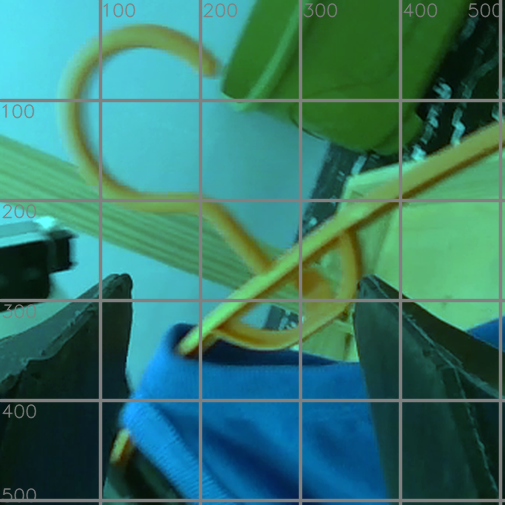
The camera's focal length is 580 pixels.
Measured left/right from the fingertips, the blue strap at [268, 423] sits 10 millimeters to the right.
